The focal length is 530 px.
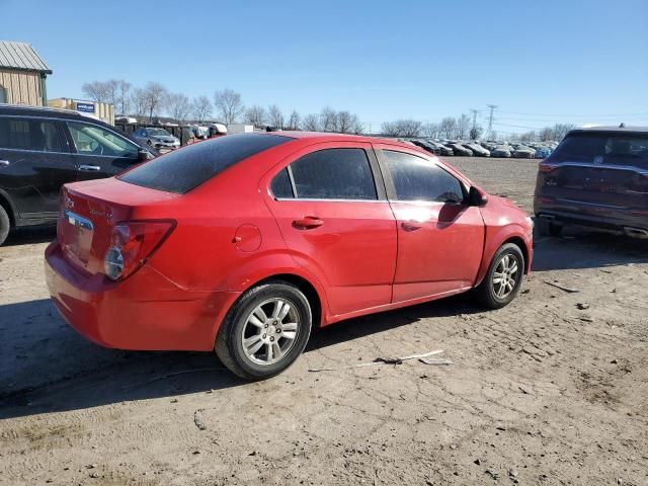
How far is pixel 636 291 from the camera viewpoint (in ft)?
20.7

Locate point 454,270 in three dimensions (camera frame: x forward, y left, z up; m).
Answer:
(4.80, -1.17, -0.25)

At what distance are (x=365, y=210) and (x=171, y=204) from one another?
58.4 inches

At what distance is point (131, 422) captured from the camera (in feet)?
10.3

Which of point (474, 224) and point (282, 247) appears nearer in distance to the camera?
point (282, 247)

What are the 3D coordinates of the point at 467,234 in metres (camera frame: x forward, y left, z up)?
(4.80, -1.29, 0.08)

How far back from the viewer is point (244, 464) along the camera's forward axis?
281 centimetres

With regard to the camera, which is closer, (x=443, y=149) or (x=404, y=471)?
(x=404, y=471)

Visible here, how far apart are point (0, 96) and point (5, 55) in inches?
78.4

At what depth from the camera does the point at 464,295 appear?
5570 millimetres

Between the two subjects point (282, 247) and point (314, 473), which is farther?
point (282, 247)

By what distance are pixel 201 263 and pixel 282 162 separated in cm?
96

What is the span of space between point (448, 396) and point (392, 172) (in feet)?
5.93

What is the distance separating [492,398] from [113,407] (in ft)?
8.07

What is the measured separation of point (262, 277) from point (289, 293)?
0.88ft

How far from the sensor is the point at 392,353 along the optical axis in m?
4.25

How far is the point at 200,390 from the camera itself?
3.56m

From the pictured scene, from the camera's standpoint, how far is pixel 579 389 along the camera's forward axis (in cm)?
381

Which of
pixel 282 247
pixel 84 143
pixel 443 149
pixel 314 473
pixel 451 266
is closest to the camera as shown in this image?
pixel 314 473

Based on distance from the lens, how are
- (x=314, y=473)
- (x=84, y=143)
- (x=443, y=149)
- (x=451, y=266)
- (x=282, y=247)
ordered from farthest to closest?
(x=443, y=149) > (x=84, y=143) > (x=451, y=266) > (x=282, y=247) > (x=314, y=473)

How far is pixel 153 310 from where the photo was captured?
125 inches

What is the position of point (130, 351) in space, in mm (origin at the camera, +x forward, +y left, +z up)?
(4062, 1475, -828)

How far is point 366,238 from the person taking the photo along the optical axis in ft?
13.2
